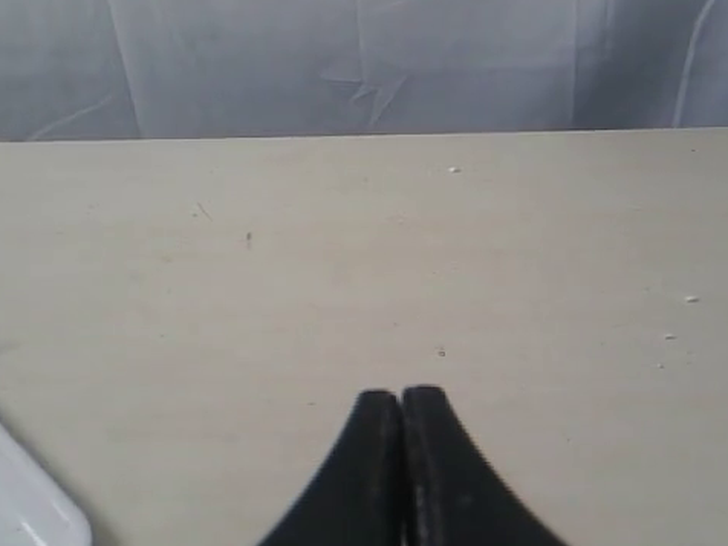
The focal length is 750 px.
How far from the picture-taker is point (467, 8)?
0.742 m

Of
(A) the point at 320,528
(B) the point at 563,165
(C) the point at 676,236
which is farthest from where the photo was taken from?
(B) the point at 563,165

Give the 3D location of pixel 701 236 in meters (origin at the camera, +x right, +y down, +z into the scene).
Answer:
(0.238, -0.026, 0.526)

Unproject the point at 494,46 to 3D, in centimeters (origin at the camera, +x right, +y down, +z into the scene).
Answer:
(13.4, -23.2, 76.1)

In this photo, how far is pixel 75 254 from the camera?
53.1 centimetres

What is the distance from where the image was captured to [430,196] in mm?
590

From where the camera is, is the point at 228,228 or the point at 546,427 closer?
the point at 546,427

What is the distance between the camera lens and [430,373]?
1.357 feet

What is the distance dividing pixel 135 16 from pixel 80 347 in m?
0.456

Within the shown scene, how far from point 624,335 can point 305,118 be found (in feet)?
1.596

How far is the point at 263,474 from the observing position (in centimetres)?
35.9

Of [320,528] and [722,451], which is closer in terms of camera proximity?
[320,528]

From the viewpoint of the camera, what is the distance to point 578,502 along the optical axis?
0.339 m

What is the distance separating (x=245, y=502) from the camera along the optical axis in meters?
0.345

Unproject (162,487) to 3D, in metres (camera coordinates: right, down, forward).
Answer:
(-0.091, 0.097, 0.355)

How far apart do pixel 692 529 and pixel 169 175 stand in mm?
473

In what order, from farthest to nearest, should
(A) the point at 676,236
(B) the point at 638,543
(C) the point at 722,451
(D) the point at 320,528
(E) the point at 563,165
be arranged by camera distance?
(E) the point at 563,165 > (A) the point at 676,236 > (C) the point at 722,451 > (B) the point at 638,543 > (D) the point at 320,528

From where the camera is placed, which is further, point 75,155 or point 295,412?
point 75,155

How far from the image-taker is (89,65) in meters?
0.808

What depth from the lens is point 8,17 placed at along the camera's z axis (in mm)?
788

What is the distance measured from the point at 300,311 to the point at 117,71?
0.473 m

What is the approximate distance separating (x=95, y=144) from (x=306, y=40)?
0.235 metres

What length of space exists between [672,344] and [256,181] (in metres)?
0.348
